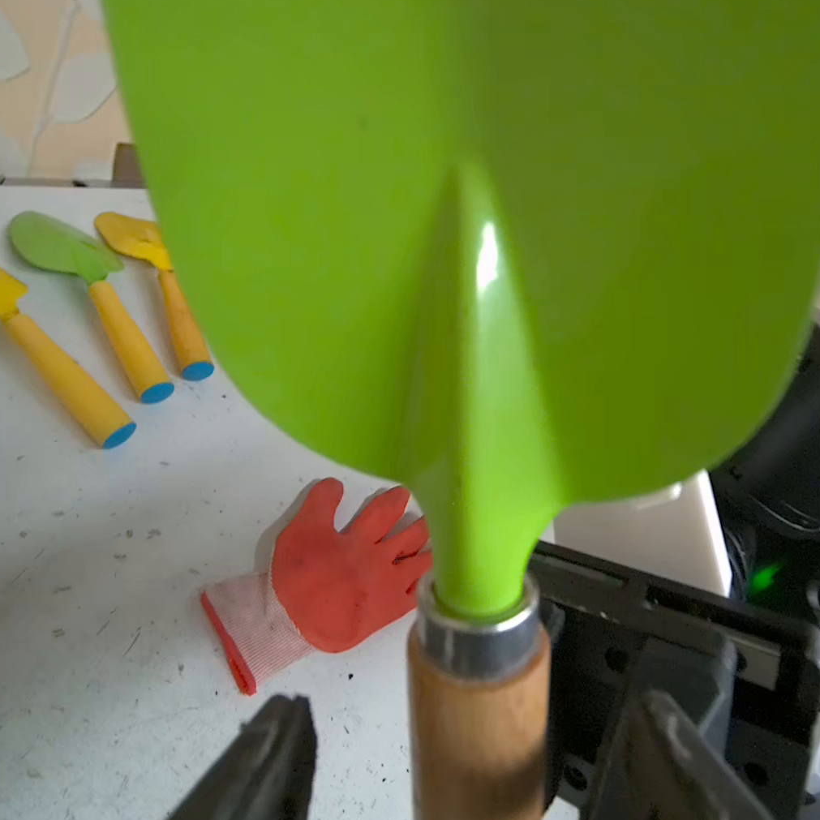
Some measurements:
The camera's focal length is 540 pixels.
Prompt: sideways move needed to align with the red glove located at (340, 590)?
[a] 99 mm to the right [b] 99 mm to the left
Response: [b]

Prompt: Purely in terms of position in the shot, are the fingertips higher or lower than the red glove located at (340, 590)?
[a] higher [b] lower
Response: [b]

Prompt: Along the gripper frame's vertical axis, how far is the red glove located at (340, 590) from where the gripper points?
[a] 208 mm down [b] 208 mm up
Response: [a]

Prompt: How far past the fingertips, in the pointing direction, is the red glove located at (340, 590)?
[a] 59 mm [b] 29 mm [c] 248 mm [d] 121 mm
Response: [c]

